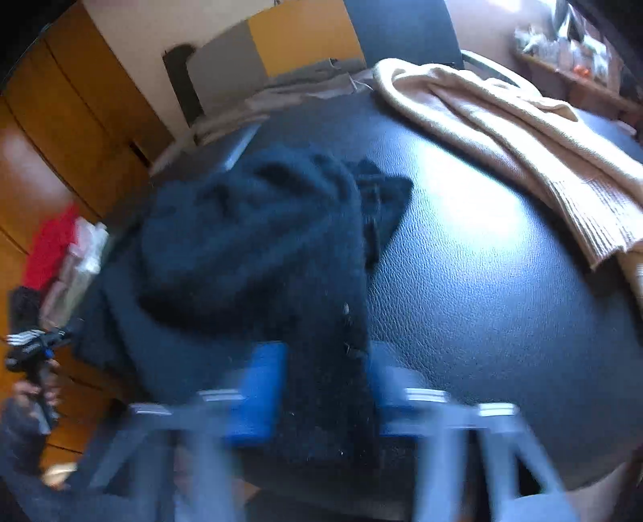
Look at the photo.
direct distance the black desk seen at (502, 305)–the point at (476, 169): 14.2 centimetres
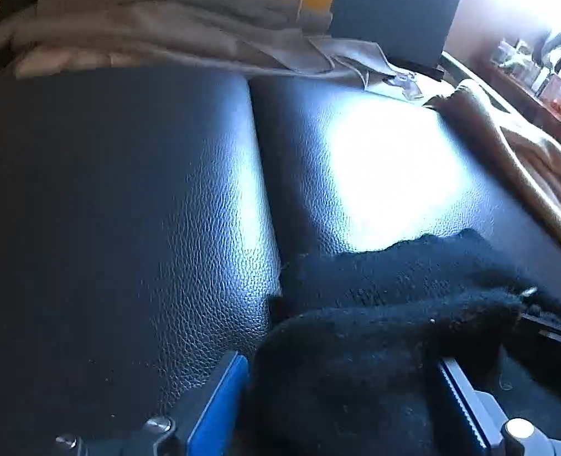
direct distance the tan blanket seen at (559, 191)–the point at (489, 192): 12.4 centimetres
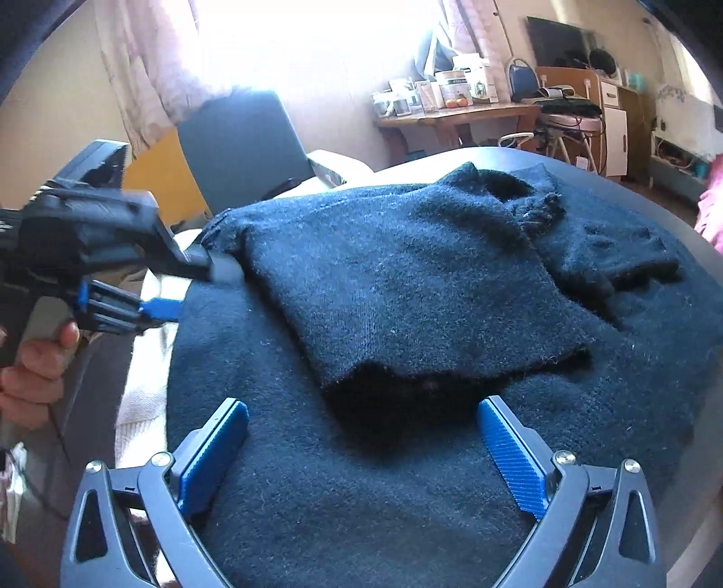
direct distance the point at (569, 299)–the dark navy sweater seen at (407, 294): 9.9 centimetres
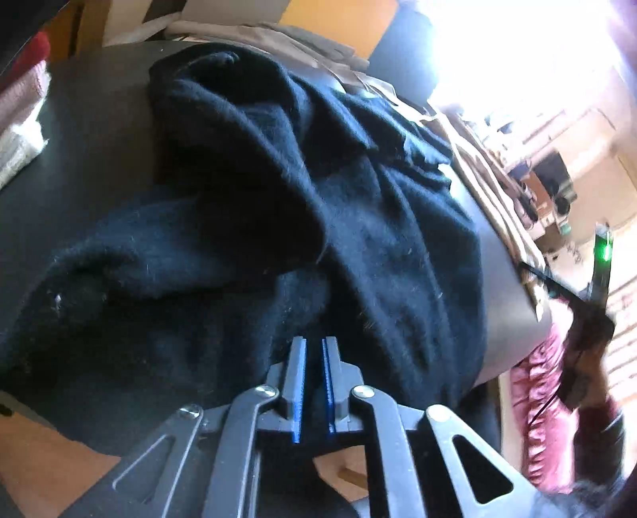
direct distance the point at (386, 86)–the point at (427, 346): 94.3 centimetres
